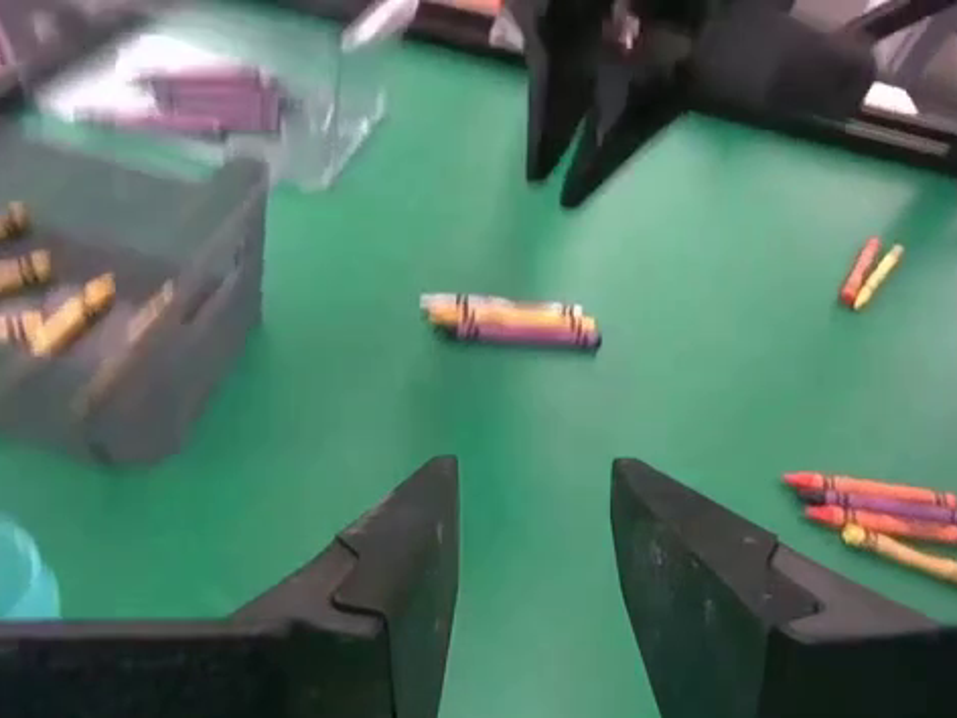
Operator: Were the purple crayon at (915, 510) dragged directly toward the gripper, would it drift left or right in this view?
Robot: Left.
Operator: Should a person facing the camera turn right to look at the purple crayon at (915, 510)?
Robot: No.
